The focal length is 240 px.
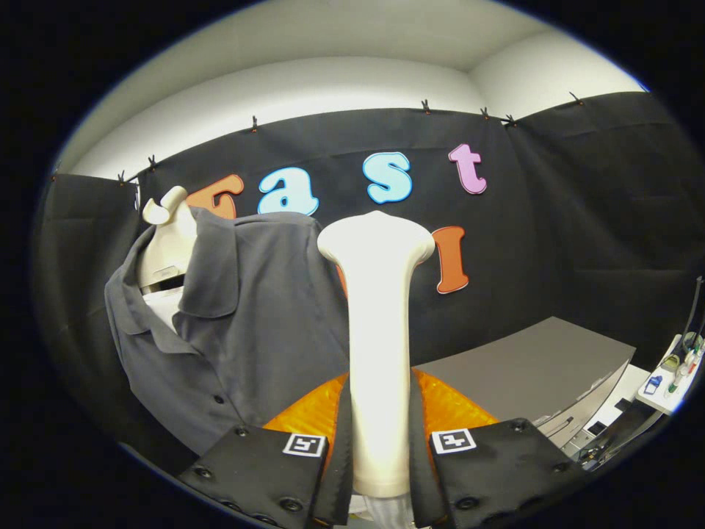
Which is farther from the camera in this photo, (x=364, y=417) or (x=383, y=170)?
(x=383, y=170)

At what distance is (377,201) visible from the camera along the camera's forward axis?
37.19 inches

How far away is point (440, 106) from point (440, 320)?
1.316m

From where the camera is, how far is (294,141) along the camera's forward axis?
34.77 inches

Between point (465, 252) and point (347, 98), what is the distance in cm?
106.6

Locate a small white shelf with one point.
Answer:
[664,398]

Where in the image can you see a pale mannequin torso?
(164, 242)

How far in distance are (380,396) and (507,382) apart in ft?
1.265

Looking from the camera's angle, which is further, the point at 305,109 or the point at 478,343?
the point at 478,343

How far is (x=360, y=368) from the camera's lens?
0.108 m

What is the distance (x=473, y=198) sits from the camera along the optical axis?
1009 millimetres

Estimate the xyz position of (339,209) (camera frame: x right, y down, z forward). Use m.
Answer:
(-0.054, -0.250, 0.926)

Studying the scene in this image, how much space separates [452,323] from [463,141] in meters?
1.063

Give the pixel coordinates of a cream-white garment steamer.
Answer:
[377, 323]

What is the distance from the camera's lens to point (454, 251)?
1.012 m

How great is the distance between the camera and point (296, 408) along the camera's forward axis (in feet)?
0.295

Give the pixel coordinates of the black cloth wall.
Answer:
(601, 220)

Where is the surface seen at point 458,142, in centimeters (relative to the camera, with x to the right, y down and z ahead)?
(51.1, -72.3, 98.3)

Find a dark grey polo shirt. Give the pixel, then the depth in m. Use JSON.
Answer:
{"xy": [249, 323], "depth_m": 0.260}

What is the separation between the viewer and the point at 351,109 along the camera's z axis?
933 mm

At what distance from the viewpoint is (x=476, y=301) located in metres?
1.045
